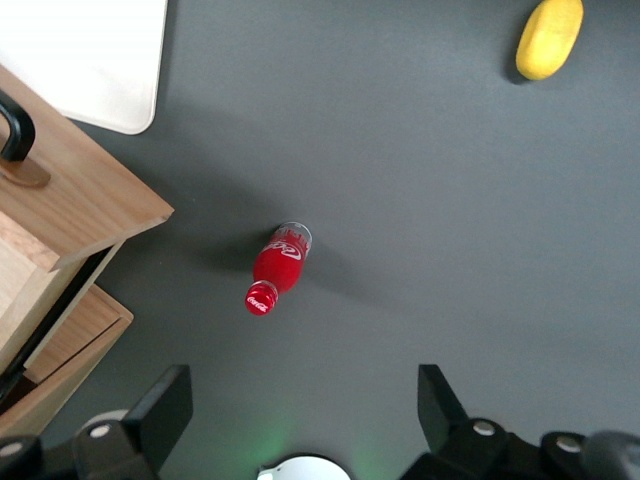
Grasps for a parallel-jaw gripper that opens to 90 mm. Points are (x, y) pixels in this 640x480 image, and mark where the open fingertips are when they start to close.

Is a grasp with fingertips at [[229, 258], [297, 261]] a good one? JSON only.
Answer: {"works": false, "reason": "misses"}

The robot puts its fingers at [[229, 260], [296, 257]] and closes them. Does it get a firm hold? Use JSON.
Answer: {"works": false, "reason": "misses"}

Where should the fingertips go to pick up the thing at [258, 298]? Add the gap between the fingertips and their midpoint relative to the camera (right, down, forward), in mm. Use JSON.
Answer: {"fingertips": [[243, 278], [288, 298]], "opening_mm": 51, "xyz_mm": [-60, 49, 393]}

